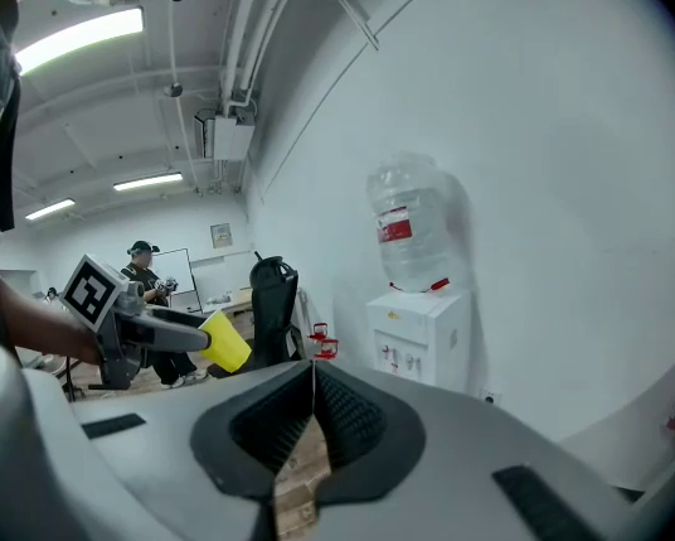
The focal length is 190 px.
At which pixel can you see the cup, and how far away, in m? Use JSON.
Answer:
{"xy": [226, 342], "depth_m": 0.217}

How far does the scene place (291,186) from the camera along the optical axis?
1702 millimetres

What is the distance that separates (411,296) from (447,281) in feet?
0.44

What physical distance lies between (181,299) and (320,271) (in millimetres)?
2933

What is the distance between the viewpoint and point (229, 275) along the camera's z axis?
11.169ft

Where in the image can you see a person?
(147, 276)

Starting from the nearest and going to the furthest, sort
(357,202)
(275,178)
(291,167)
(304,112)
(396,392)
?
(396,392) < (357,202) < (304,112) < (291,167) < (275,178)

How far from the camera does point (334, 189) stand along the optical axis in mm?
1197

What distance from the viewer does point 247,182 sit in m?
3.04

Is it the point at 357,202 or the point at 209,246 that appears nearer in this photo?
the point at 357,202

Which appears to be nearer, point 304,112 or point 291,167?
point 304,112

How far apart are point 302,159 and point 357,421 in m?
1.71

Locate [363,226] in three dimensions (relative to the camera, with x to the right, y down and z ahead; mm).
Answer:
(149, -249, 1062)

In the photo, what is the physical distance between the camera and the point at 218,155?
2130 millimetres

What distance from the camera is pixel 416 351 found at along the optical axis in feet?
1.90

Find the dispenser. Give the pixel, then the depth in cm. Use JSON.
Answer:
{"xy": [422, 333], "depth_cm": 54.0}

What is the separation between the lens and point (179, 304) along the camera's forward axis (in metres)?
2.73

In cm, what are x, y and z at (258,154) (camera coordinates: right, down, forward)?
(-110.6, -166.8, 231.2)

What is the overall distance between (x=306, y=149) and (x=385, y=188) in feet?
3.67

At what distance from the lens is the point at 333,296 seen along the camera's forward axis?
4.877ft
